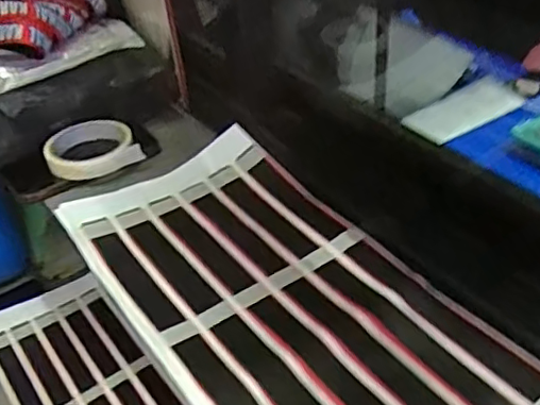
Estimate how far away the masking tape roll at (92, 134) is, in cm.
70.1
